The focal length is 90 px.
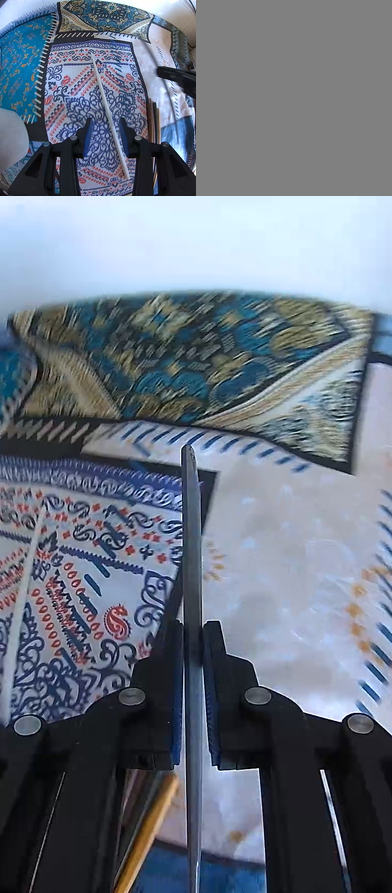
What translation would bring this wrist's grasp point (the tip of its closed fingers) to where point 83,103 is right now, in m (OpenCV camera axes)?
(-0.032, -0.026, 0.001)

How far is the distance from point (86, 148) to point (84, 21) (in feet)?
0.81

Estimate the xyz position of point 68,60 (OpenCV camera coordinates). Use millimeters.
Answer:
(-50, -63, 141)

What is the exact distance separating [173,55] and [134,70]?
0.20 metres

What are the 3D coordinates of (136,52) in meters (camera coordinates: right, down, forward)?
(0.080, -0.098, 0.168)

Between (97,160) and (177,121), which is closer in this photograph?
(97,160)

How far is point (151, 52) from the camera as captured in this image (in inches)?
7.09

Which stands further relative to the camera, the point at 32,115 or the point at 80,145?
the point at 32,115

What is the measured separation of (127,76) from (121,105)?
0.05m

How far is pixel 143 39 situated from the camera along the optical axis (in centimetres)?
18.9

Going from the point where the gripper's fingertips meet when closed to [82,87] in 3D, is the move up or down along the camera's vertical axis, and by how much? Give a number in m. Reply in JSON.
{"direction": "up", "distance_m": 0.050}

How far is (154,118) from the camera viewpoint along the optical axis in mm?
139

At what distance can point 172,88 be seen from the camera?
0.17 m

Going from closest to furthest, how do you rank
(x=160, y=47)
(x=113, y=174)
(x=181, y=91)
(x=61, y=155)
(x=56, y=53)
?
(x=61, y=155), (x=113, y=174), (x=56, y=53), (x=181, y=91), (x=160, y=47)

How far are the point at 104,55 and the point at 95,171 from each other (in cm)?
19.6

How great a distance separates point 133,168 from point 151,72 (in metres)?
0.19

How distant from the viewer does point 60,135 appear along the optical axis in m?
0.12

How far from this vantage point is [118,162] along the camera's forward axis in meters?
0.12

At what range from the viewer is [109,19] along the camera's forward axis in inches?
6.46

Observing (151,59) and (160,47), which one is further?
(160,47)

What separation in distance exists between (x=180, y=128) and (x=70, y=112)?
0.825 feet

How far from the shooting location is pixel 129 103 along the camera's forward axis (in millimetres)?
141

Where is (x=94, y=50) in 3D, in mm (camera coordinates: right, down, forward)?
(-9, -86, 153)

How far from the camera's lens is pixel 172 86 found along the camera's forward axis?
0.559 feet

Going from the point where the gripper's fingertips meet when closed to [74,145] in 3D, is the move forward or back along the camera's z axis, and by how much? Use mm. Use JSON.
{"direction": "back", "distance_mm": 59}

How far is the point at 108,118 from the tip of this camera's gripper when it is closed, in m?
0.006

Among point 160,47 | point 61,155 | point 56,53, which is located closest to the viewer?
point 61,155
